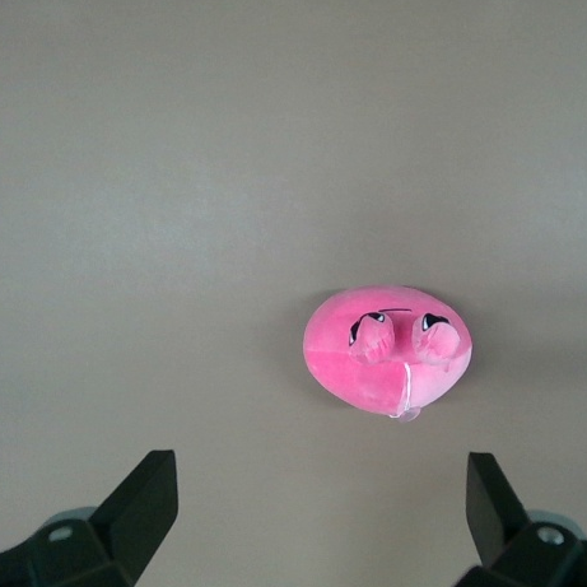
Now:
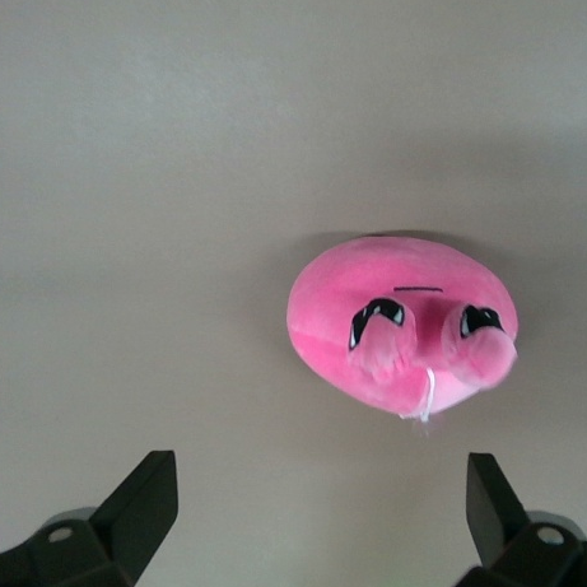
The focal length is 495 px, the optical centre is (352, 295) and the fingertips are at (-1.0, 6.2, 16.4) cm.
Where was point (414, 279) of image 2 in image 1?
[392, 304]
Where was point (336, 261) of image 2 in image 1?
[338, 299]
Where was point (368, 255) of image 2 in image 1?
[360, 292]
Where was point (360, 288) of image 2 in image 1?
[355, 312]
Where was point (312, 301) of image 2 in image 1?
[322, 326]
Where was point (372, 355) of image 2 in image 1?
[364, 341]
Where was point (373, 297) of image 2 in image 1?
[364, 313]
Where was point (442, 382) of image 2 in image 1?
[415, 373]
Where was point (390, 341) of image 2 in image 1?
[375, 330]
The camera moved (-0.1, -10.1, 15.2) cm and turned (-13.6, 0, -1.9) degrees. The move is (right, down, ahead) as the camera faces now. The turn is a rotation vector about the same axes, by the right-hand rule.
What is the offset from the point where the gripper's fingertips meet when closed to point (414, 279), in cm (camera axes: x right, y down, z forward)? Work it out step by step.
In image 1: (392, 304)
Lens distortion: small
Without the rotation = (392, 304) rotated by (13.6, 0, 1.9) degrees = (395, 186)
Parallax in y = 186 - 279 = -93 px
Pixels from centre = 186 - 295 = -109 px
Depth = (focal length × move down - pixels from centre × move ahead) / parallax = (495 × (-10.1) - (-109) × 15.2) / (-93) = (-4999.5 - (-1656.8)) / (-93) = -3342.7 / (-93) = 35.9 cm
Right of the camera = (x - centre x) × depth / focal length = (414 - 352) × 35.9 / 495 = 4.5 cm
Down from the camera = (y - centre y) × depth / focal length = (279 - 295) × 35.9 / 495 = -1.2 cm
Offset = (right, down, depth) - fingertips = (4.5, -1.2, 35.9) - (-1.0, 6.2, 16.4) = (5.5, -7.4, 19.5) cm
Between the fingers? no
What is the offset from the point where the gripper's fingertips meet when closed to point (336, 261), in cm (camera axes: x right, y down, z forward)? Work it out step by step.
In image 1: (338, 299)
Lens distortion: small
Without the rotation = (338, 299) rotated by (13.6, 0, 1.9) degrees = (339, 179)
Parallax in y = 179 - 261 = -82 px
Pixels from centre = 179 - 295 = -116 px
Depth = (focal length × move down - pixels from centre × move ahead) / parallax = (495 × (-10.1) - (-116) × 15.2) / (-82) = (-4999.5 - (-1763.2)) / (-82) = -3236.3 / (-82) = 39.5 cm
Right of the camera = (x - centre x) × depth / focal length = (336 - 352) × 39.5 / 495 = -1.3 cm
Down from the camera = (y - centre y) × depth / focal length = (261 - 295) × 39.5 / 495 = -2.7 cm
Offset = (right, down, depth) - fingertips = (-1.3, -2.7, 39.5) - (-1.0, 6.2, 16.4) = (-0.3, -8.9, 23.1) cm
Between the fingers? no
